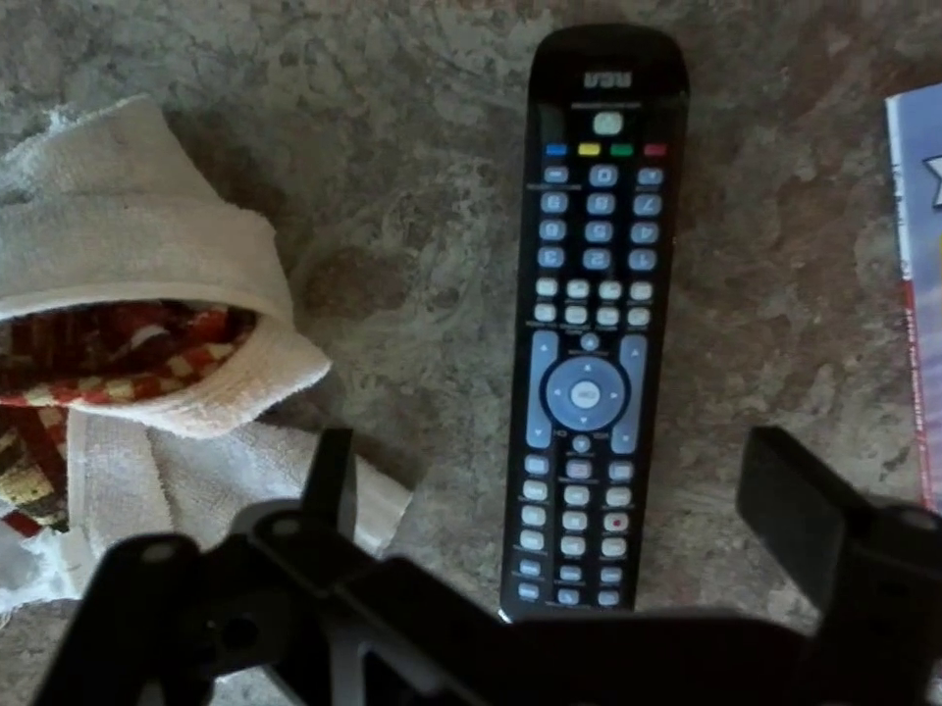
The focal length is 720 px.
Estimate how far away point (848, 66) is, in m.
0.219
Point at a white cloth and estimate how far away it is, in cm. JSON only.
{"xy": [120, 235], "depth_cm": 19.9}
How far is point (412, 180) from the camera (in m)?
0.251
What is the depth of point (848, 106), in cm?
22.3
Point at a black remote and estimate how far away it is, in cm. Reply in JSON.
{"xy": [594, 283], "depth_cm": 21.0}
